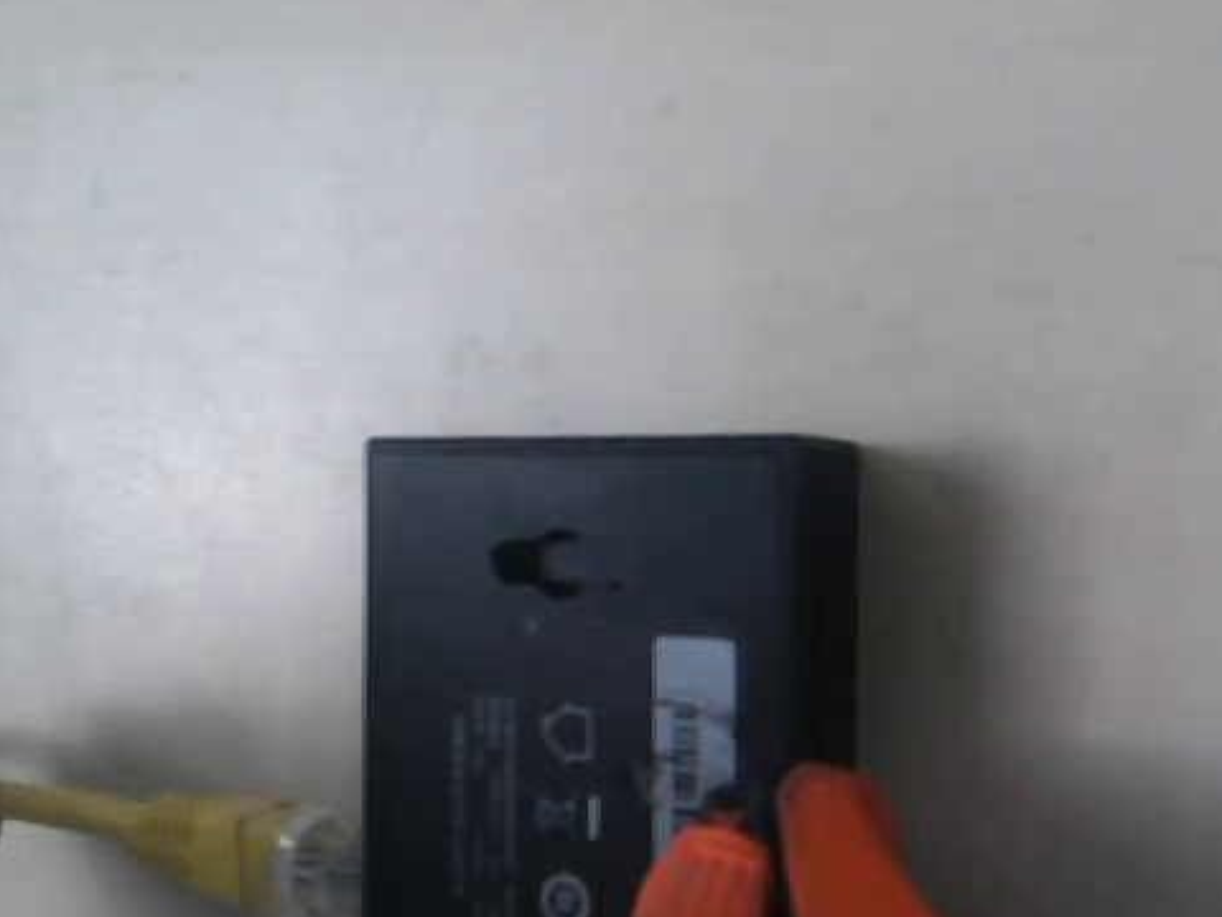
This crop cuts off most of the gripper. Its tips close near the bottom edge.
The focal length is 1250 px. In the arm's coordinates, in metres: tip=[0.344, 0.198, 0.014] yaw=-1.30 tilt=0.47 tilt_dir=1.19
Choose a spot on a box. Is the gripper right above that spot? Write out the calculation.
Box: pixel (540, 752)
Where the gripper would land: (860, 824)
Error right in the image ≈ -0.026 m
Error up in the image ≈ 0.011 m
Image right, in the arm's axes = (cos(yaw), sin(yaw)) = (cos(-1.30), sin(-1.30)) = (0.267, -0.964)
Image up, in the arm's axes = (-sin(yaw), cos(yaw)) = (0.964, 0.267)
Move = error right × image right + error up × image up = -0.026 × (0.267, -0.964) + 0.011 × (0.964, 0.267) = (0.004, 0.028) m
Goal = tip + move = (0.344, 0.198) + (0.004, 0.028) = (0.348, 0.226) m
Length of the move = √(0.004² + 0.028²) = 0.028 m
Lined up (within 0.02 m)? 0.028 ≥ 0.02, so no
